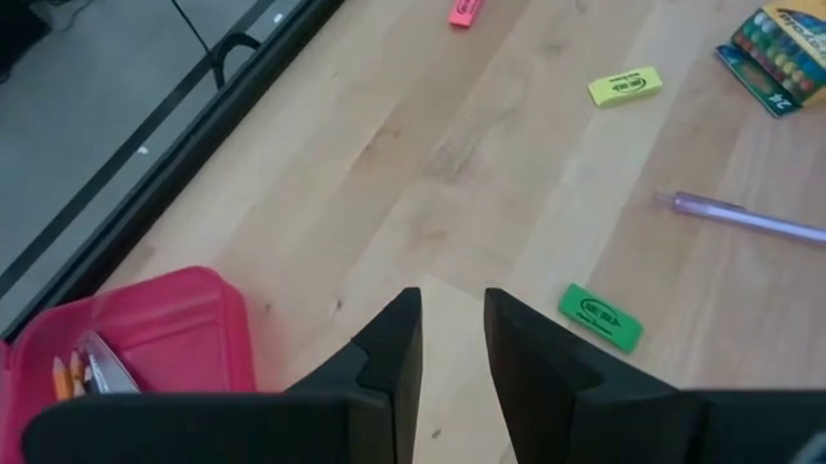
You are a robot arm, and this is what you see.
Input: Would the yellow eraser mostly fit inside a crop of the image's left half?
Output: no
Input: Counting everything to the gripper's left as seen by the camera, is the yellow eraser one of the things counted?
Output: no
